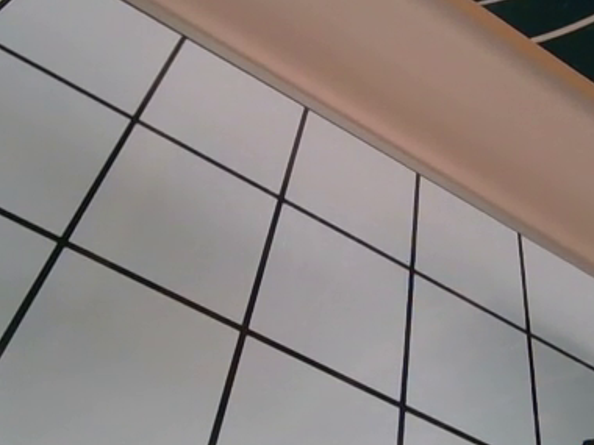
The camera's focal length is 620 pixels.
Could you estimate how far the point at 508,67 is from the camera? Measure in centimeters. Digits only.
44.7
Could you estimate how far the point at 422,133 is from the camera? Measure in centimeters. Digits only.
48.9
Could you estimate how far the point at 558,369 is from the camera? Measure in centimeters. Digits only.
42.7
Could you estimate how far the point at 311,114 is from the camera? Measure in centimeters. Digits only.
44.9
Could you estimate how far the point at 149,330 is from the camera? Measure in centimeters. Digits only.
28.7
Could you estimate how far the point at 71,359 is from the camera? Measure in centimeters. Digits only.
26.0
